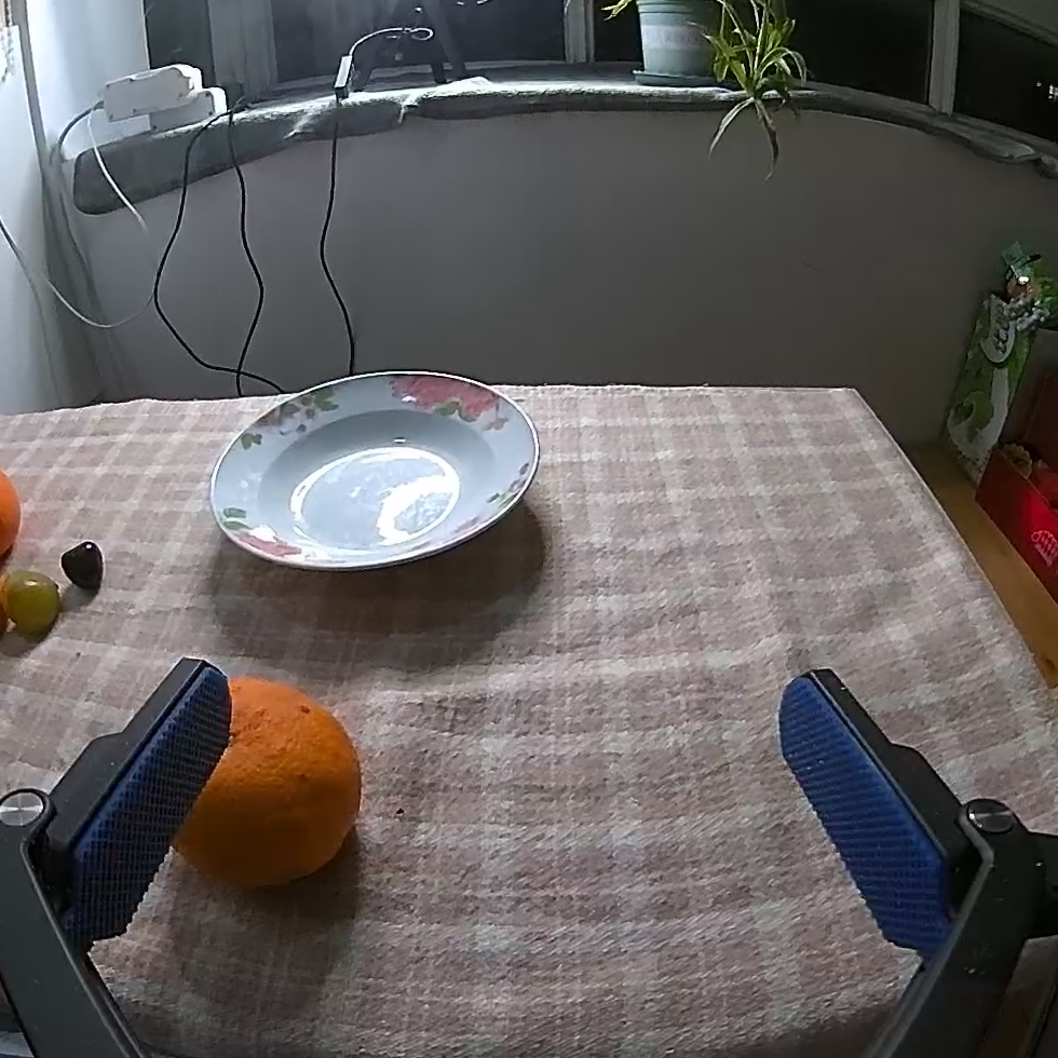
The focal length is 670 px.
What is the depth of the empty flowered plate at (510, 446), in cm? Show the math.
Actual size ≈ 18.0 cm
Edges: (209, 496), (539, 446)
Size in pixels = √((539 - 209)² + (496 - 446)²) = 334 px
Distance = focal length × actual size / size in pixels = 670 × 18.0 / 334 = 36.1 cm
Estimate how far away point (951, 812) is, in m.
0.062
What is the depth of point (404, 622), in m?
0.302
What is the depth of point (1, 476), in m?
0.346
